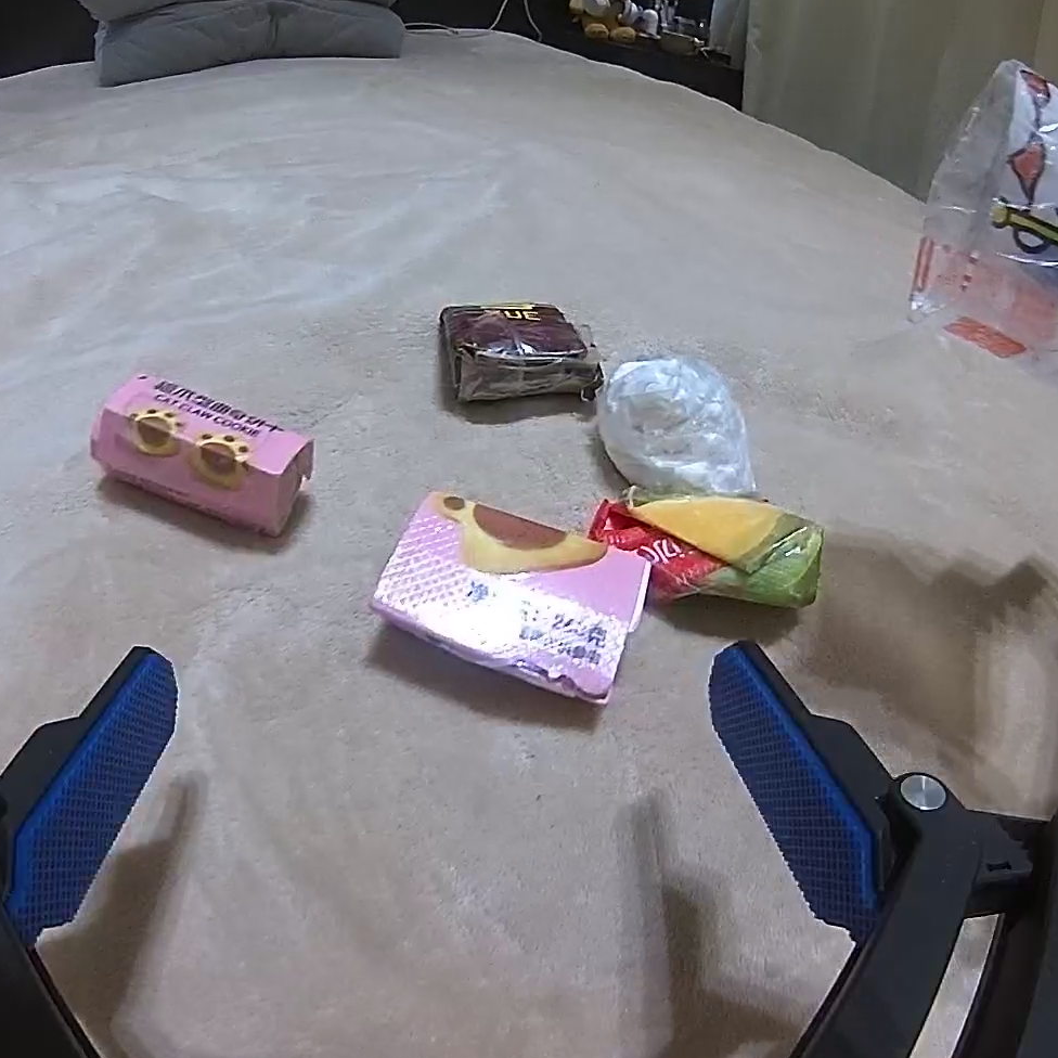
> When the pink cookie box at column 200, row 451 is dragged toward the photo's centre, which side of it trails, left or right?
left
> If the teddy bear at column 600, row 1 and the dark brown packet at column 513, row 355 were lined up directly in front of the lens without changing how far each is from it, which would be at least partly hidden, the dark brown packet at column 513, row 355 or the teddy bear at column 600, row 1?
the teddy bear
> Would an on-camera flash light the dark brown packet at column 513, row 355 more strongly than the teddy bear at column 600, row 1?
yes
